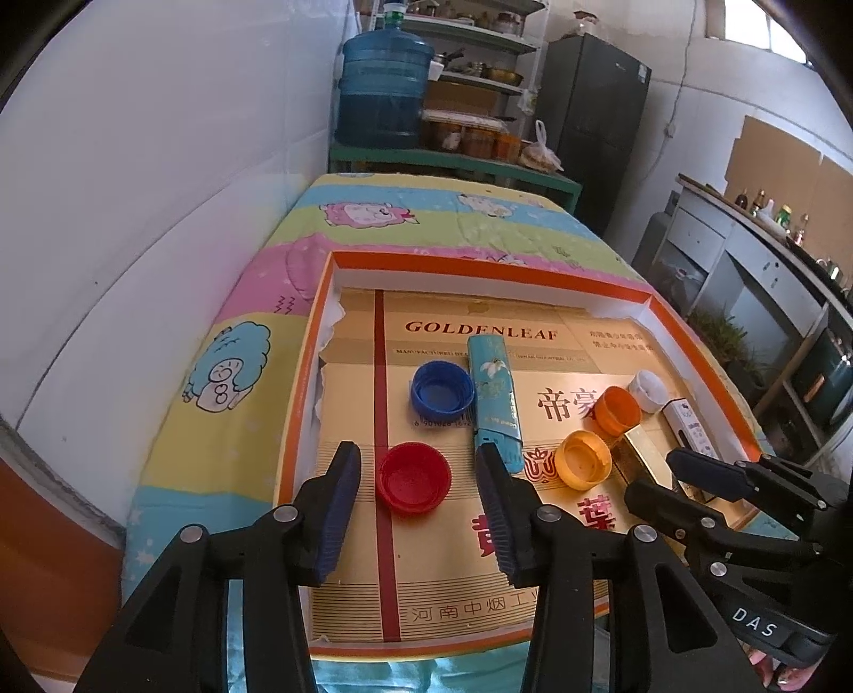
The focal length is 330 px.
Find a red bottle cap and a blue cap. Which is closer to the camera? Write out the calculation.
Red bottle cap: at (413, 477), depth ≈ 13.6 cm
Blue cap: at (442, 386), depth ≈ 16.6 cm
Compare the depths: 13.6 < 16.6
Answer: red bottle cap
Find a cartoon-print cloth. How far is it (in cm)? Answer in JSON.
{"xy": [208, 472], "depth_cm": 12.4}
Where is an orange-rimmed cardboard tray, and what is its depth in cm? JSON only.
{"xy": [413, 586], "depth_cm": 10.8}
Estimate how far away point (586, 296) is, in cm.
26.3
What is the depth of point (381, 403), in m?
0.16
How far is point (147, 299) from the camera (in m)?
0.12
